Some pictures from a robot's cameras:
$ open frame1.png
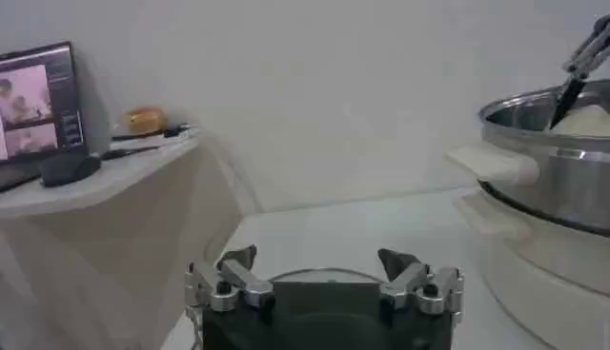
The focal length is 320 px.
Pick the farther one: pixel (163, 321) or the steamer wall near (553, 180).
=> That would be pixel (163, 321).
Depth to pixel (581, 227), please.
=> The depth is 0.240 metres.
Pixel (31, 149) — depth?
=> 0.705 metres, roughly.
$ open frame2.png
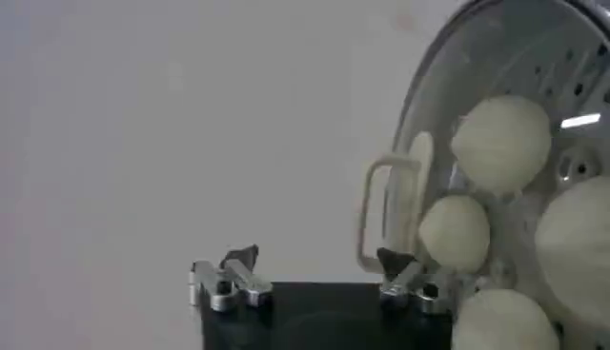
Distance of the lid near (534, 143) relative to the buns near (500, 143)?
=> approx 0.021 metres
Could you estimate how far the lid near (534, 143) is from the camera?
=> About 0.221 metres from the camera.
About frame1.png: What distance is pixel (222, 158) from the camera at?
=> I'd say 0.737 metres.
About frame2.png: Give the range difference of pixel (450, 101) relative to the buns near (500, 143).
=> by 0.071 metres
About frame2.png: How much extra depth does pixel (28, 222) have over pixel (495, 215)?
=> Looks like 0.289 metres.
